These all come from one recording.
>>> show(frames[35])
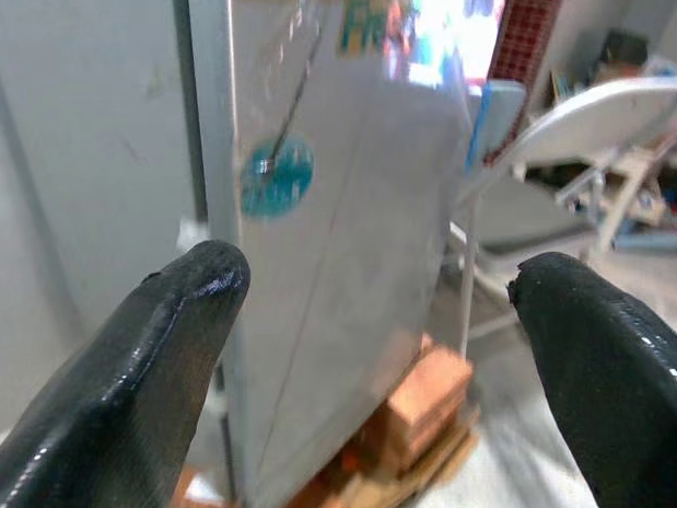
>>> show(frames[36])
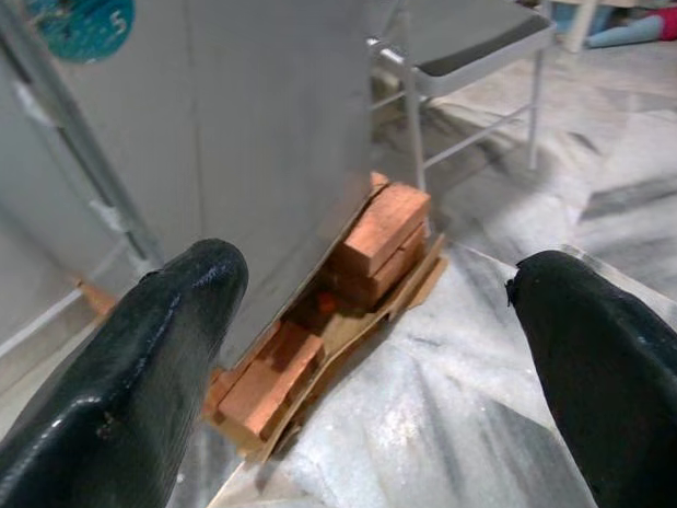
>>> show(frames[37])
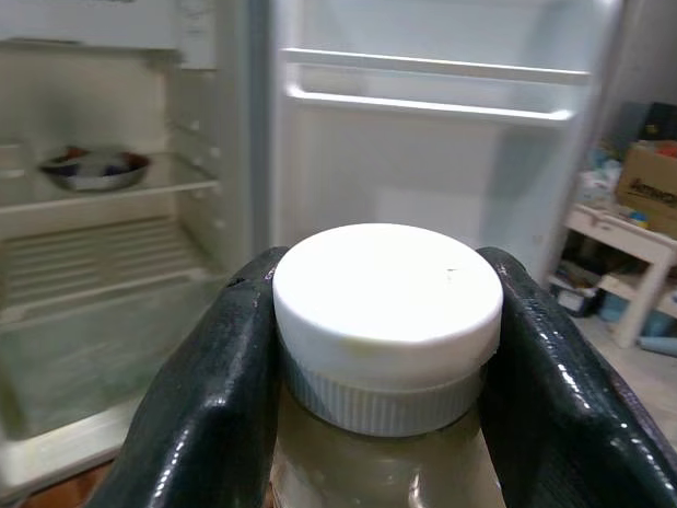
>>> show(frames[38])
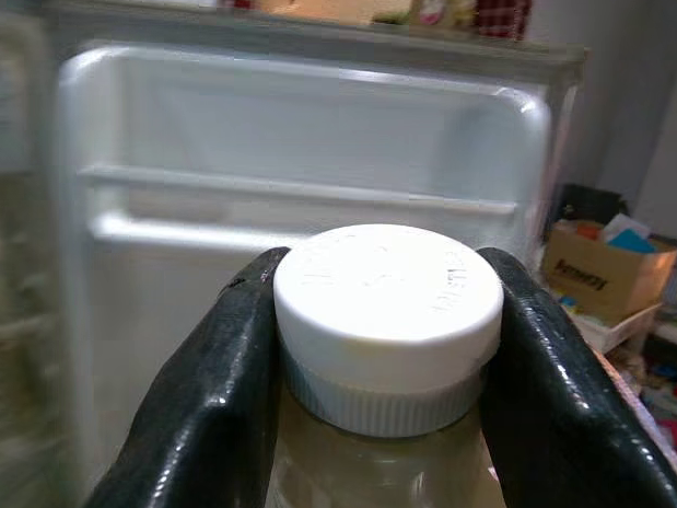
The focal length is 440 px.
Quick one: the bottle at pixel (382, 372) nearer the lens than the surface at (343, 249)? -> Yes.
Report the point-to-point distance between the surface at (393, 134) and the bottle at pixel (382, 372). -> 33.1 centimeters.
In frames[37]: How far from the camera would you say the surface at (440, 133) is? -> 55.4 centimeters.
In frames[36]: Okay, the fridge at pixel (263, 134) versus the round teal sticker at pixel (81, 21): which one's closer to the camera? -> The round teal sticker.
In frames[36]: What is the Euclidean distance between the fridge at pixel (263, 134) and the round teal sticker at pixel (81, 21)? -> 22.1 centimeters.
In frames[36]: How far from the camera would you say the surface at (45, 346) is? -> 86.6 centimeters.
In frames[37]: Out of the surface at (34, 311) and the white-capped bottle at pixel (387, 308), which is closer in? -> The white-capped bottle at pixel (387, 308).
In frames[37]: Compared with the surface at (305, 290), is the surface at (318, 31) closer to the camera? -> No.
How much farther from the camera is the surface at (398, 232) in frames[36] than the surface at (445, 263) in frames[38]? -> 75.2 centimeters.
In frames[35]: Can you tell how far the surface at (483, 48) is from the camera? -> 56.0 centimeters.
